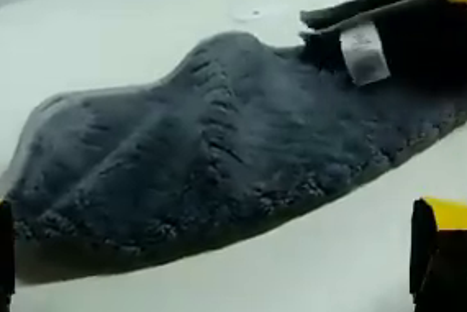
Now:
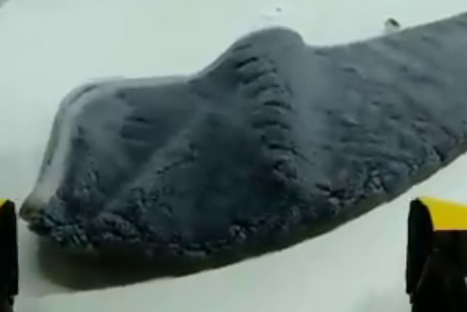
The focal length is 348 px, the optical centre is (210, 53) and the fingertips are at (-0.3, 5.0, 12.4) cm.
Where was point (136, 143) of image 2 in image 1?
[95, 149]
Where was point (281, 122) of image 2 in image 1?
[224, 122]
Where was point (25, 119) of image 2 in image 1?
[6, 129]
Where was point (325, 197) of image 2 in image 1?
[257, 198]
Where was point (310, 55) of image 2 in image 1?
[267, 57]
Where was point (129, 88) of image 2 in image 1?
[94, 98]
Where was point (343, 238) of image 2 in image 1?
[289, 239]
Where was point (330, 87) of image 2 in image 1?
[282, 89]
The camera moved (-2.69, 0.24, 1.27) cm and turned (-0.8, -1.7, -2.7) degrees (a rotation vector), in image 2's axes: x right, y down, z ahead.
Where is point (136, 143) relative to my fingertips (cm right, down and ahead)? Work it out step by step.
Match in image 1: (95, 149)
Lens distortion: too large to triangulate
Depth ≈ 20.0 cm
Right of the camera ≈ -4.4 cm
Down from the camera ≈ 5.4 cm
Offset = (right, down, depth) - fingertips = (-4.4, 5.4, 20.0) - (-0.3, 5.0, 12.4) = (-4.1, 0.4, 7.6) cm
Between the fingers? no
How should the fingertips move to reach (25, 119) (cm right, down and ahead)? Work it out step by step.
Match in image 1: (6, 129)
Lens distortion: too large to triangulate
Depth ≈ 25.9 cm
Right of the camera ≈ -15.6 cm
Down from the camera ≈ 5.5 cm
Offset = (right, down, depth) - fingertips = (-15.6, 5.5, 25.9) - (-0.3, 5.0, 12.4) = (-15.3, 0.5, 13.5) cm
Between the fingers? no
